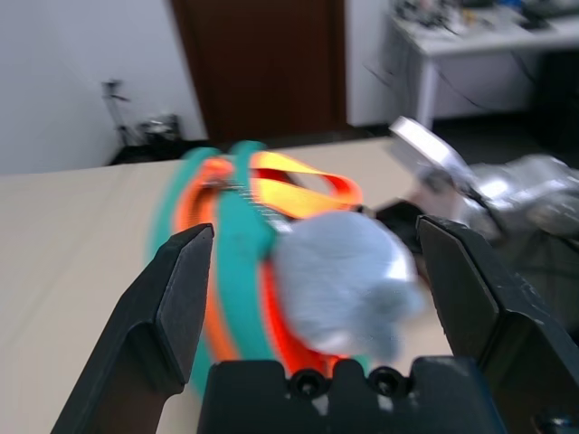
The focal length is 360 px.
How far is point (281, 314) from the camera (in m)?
0.188
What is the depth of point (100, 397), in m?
0.063
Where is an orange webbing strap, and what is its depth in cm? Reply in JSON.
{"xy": [298, 202], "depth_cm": 23.0}
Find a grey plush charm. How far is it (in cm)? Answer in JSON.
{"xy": [345, 270], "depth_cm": 17.0}
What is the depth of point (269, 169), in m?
0.246
